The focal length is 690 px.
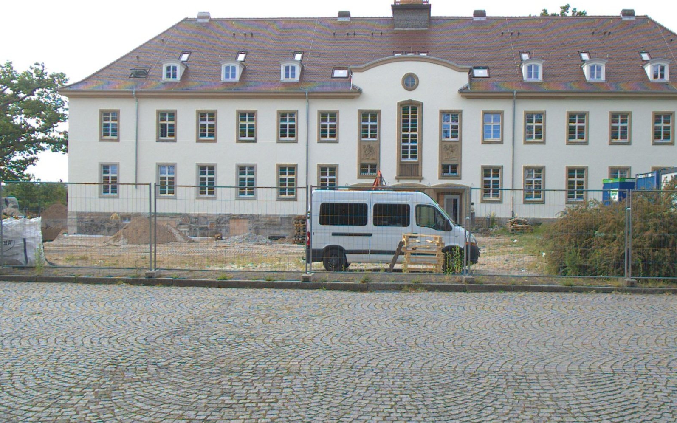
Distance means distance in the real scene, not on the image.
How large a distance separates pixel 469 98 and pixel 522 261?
28216 millimetres

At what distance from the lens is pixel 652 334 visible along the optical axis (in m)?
8.52

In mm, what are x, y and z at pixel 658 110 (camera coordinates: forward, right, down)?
(47038, 22433, -6744)

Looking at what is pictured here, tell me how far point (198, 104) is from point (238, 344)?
1750 inches

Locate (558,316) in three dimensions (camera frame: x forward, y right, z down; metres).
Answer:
(9.99, 3.26, 1.48)

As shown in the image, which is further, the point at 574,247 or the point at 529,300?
the point at 574,247

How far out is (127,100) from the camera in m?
51.1

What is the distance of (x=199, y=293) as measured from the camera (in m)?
13.2

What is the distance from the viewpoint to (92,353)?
7.39 metres

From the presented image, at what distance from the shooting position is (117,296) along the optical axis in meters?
12.5

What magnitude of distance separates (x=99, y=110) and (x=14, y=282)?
38.2 meters

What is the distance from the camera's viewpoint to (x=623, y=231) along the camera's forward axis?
617 inches

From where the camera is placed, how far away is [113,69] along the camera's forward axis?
175ft

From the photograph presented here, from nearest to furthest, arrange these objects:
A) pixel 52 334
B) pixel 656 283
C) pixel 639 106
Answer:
pixel 52 334, pixel 656 283, pixel 639 106

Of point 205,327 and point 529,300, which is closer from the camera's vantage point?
point 205,327

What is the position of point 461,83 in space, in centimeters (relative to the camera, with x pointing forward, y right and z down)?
(4855, 875, -873)

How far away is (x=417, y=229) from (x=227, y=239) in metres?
24.1

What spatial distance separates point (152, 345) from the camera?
7.82 meters

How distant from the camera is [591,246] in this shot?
16.8 m

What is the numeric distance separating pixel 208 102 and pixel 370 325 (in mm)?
43377

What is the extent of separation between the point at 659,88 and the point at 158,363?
4751 centimetres

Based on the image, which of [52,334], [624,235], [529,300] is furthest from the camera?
[624,235]

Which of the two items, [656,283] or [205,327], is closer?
[205,327]
